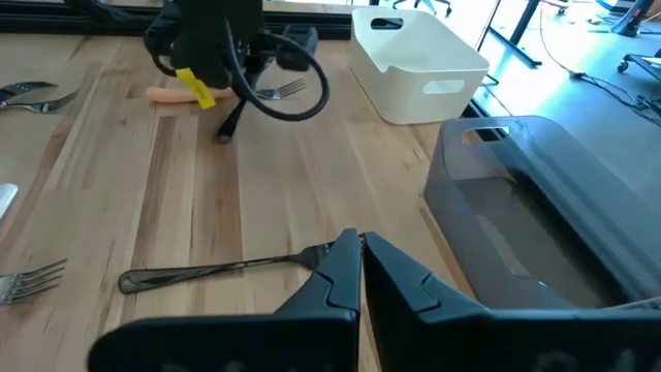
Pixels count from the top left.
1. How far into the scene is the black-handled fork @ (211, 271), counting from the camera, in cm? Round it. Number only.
27
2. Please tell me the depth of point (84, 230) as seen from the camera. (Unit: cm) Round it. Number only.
28
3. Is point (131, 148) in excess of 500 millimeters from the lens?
no
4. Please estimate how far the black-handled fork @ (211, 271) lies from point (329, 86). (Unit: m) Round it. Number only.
0.33
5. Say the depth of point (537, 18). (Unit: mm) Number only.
3358
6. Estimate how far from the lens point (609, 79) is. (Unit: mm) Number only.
2668
